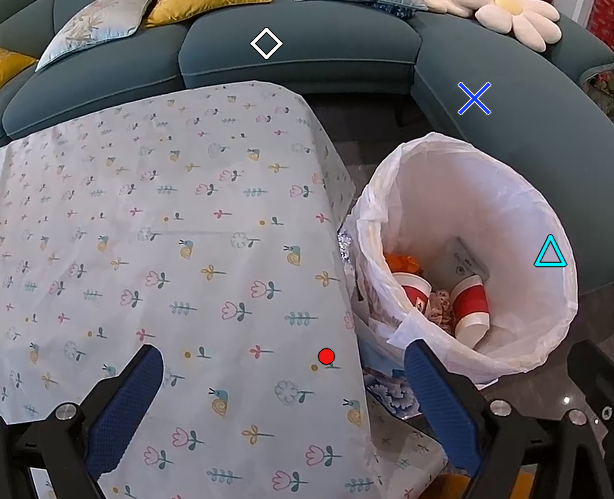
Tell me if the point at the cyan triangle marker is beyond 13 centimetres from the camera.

Yes

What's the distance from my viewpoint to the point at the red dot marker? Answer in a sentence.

In this image, the depth of the point at the red dot marker is roughly 22.2 centimetres.

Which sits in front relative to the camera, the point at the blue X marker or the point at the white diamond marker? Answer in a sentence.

The nearer to the camera, of the point at the blue X marker and the point at the white diamond marker, is the point at the blue X marker.

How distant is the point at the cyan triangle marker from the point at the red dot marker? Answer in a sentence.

In the real scene, the point at the red dot marker and the point at the cyan triangle marker are separated by 28.2 centimetres, point to point.

